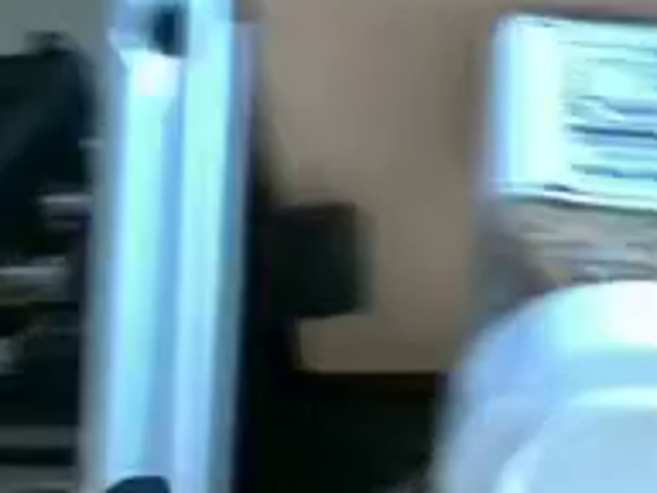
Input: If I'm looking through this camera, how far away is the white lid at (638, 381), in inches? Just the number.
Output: 5.1
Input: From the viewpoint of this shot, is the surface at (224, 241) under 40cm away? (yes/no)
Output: yes
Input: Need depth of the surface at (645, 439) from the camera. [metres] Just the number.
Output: 0.134
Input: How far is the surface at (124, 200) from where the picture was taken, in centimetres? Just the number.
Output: 21.1
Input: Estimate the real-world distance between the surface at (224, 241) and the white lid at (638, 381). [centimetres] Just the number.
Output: 10.0
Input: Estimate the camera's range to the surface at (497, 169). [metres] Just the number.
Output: 0.165
